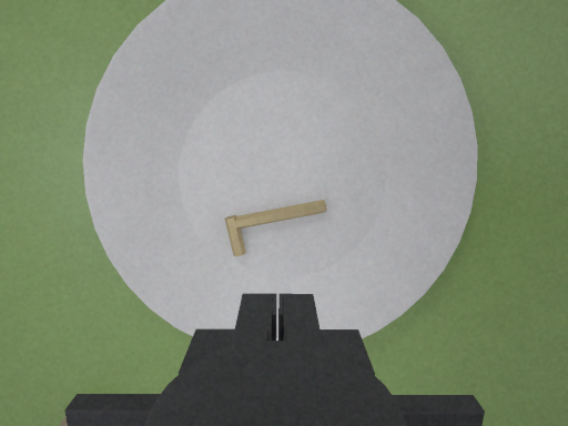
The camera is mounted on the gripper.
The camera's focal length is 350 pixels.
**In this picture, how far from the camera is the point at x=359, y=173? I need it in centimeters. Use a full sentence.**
The range from the camera to the point at x=359, y=173 is 25.3 cm.

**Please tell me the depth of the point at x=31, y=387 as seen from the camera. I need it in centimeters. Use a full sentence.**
Judging by eye, the point at x=31, y=387 is 28.9 cm from the camera.

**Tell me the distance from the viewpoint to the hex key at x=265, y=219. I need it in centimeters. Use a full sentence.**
The hex key at x=265, y=219 is at a depth of 24.9 cm.

